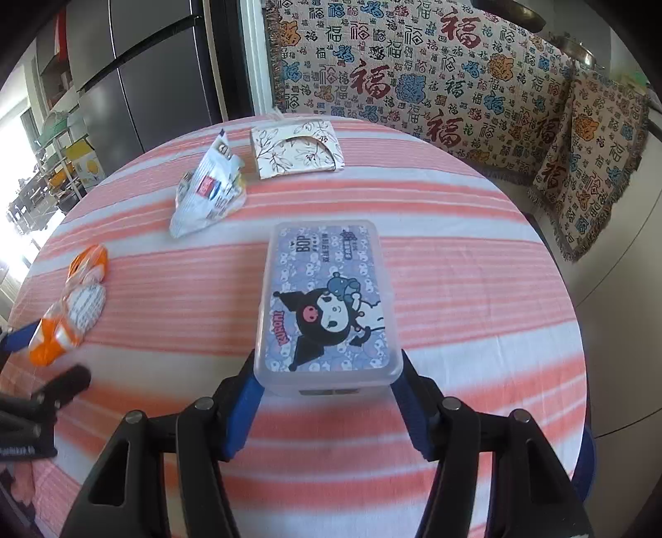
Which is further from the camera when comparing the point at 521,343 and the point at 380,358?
the point at 521,343

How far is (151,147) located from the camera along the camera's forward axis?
2.480 feet

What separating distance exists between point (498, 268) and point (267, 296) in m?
0.16

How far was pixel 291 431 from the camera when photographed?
103mm

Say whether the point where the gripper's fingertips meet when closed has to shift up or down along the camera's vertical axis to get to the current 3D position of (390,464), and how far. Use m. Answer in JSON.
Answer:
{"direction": "down", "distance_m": 0.044}

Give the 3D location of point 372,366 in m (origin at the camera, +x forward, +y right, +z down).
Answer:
(0.086, 0.016, 0.028)

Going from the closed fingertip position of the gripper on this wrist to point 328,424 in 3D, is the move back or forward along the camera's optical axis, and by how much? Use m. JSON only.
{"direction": "back", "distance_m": 0.025}

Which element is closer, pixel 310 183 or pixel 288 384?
pixel 288 384

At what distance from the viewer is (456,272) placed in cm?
15.4

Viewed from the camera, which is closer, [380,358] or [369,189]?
[380,358]

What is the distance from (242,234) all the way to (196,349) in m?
0.09

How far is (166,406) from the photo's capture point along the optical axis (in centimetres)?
10.5

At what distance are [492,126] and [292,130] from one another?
724mm

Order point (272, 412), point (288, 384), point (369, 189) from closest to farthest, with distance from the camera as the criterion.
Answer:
1. point (288, 384)
2. point (272, 412)
3. point (369, 189)

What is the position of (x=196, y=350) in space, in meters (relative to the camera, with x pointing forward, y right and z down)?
(0.125, -0.072, 0.035)

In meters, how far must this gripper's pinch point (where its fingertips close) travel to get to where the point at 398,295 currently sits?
0.05

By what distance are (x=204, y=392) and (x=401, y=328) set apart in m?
0.11

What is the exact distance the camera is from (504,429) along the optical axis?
0.06 meters

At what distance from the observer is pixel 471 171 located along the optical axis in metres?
0.24

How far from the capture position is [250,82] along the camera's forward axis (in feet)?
1.78

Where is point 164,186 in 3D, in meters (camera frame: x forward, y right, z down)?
(0.230, -0.185, -0.113)

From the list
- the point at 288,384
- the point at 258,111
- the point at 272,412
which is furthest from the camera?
the point at 258,111

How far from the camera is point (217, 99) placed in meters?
0.59

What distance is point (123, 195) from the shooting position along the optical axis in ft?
0.77

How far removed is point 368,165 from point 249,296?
0.588 feet

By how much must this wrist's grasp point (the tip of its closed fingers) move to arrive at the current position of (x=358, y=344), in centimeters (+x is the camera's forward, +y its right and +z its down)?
(-4.0, 1.0, -1.6)

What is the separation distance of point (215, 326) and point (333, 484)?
103mm
